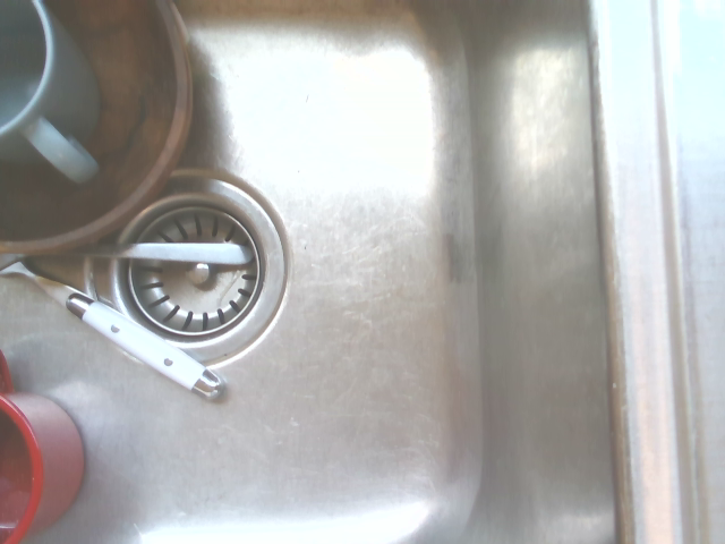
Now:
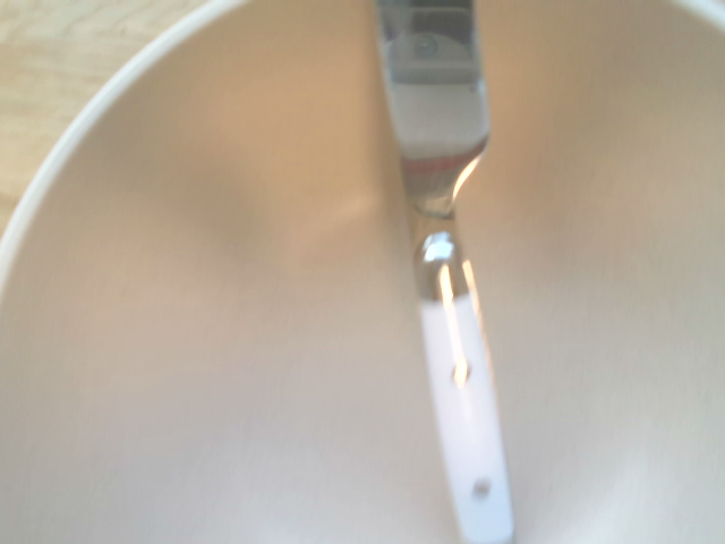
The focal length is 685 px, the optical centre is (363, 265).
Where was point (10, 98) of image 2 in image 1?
out of view
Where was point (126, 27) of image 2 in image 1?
out of view
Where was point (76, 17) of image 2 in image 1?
out of view
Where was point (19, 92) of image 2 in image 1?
out of view
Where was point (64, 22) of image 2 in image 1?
out of view
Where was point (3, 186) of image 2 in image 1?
out of view
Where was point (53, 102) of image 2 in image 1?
out of view
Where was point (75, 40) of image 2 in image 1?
out of view
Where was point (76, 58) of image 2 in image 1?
out of view
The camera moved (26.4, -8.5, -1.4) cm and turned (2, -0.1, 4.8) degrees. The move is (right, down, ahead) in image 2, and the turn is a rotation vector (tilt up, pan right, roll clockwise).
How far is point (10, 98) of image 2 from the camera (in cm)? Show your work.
Match in image 1: out of view, so can't triangulate
Depth ≈ 22.9 cm
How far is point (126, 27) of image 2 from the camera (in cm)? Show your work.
Match in image 1: out of view, so can't triangulate
Depth ≈ 23.0 cm
